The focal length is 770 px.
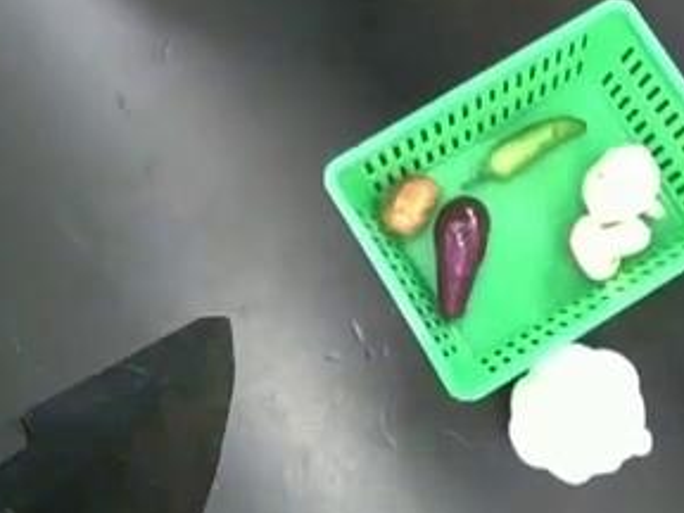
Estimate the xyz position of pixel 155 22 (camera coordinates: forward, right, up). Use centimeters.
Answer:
(40.6, -9.4, 12.1)

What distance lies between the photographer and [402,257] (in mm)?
360

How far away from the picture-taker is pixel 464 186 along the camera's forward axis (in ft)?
1.209

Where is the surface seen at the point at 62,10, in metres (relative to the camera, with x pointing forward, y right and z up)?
(0.414, -0.143, 0.128)

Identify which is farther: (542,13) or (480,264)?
(542,13)

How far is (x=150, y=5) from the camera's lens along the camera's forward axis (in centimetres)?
40.8

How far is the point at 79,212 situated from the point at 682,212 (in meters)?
0.293

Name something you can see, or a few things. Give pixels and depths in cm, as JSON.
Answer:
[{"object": "green basket", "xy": [542, 195], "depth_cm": 36.5}]

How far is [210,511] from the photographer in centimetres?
36.8

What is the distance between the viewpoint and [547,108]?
36.7 cm

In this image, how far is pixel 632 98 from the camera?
342 mm

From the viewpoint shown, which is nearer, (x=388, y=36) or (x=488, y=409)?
(x=488, y=409)

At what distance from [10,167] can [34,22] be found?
7.8 centimetres

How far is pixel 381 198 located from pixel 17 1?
222 mm

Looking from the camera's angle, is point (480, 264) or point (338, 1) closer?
point (480, 264)

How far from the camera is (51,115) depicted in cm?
40.6

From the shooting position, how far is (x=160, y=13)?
40.7 centimetres

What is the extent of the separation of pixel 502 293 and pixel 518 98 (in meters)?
0.092
